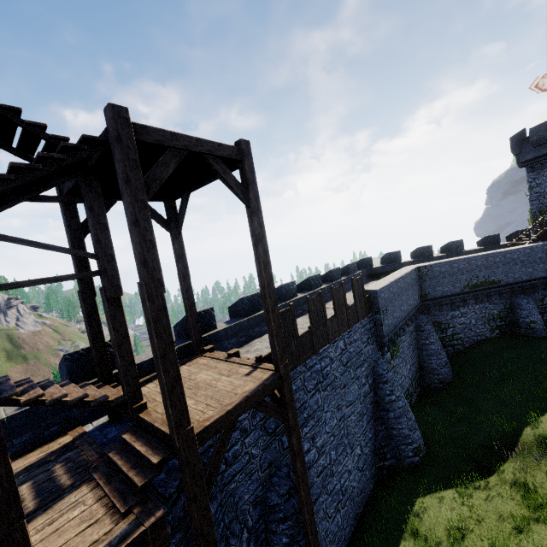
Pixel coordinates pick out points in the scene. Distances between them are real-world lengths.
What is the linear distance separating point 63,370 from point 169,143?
24.1 ft

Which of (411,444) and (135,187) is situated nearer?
(135,187)

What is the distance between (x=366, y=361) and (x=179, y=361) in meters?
9.14

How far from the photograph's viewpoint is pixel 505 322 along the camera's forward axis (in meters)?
21.7

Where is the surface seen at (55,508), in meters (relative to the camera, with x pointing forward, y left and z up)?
(4.90, 3.91, -4.20)

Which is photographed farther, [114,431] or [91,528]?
[114,431]

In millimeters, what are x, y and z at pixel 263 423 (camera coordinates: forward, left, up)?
(8180, 294, -4486)

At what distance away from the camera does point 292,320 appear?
31.2 feet

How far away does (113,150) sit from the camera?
4660mm

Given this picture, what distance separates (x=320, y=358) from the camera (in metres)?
10.8

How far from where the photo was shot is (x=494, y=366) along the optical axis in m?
18.6

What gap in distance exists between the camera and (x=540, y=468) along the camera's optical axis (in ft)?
37.7

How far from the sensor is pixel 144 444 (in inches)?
218

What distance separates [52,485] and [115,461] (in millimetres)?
1391

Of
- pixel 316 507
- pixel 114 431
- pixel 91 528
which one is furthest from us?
pixel 316 507

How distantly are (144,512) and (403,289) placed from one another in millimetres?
17061

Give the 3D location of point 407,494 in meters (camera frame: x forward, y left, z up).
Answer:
(12.23, -5.98, -9.88)

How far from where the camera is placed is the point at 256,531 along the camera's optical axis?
25.1 ft

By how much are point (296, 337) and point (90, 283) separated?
646cm

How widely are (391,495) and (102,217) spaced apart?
15267mm

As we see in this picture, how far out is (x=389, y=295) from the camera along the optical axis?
614 inches

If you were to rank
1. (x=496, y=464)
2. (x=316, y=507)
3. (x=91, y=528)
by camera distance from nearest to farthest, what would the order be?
(x=91, y=528), (x=316, y=507), (x=496, y=464)

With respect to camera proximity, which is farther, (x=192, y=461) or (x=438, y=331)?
(x=438, y=331)
